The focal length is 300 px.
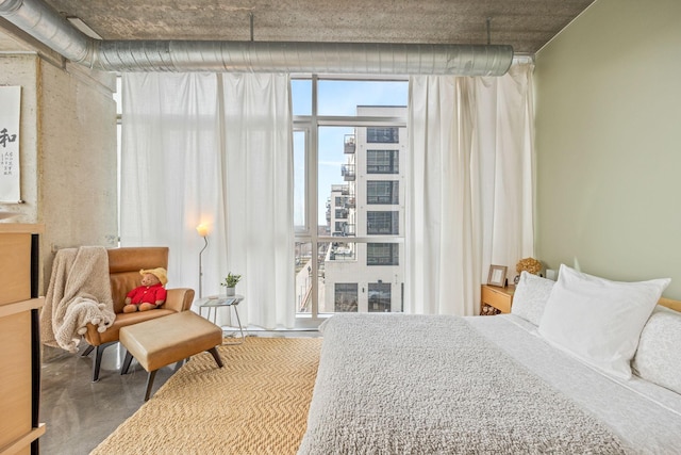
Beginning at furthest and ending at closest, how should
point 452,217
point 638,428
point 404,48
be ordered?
point 452,217 → point 404,48 → point 638,428

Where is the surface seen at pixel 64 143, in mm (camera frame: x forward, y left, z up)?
(2779, 2551, 777)

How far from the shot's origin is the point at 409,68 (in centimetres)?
270

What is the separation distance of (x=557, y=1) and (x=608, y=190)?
1544 millimetres

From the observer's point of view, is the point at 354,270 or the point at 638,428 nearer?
the point at 638,428

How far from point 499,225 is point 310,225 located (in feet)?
6.69

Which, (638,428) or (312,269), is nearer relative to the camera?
(638,428)

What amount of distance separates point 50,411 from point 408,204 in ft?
10.6

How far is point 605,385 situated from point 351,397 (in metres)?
1.19

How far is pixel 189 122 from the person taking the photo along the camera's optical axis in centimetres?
322

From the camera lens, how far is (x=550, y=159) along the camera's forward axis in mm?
2842

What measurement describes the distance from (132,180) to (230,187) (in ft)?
3.38

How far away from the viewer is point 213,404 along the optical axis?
76.9 inches

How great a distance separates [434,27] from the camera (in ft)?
8.93

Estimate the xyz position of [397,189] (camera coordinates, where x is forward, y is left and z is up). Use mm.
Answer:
(3471, -657, 442)

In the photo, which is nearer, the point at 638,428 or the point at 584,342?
the point at 638,428

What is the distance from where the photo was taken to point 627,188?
6.77ft

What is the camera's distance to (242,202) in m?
3.26

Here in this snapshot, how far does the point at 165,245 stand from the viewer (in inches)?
128

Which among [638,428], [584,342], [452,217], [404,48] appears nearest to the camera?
[638,428]

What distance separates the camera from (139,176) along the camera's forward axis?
3.21 m

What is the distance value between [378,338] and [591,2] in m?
3.06

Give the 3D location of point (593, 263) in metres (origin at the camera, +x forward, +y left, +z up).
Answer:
(2.36, -1.98, -0.28)
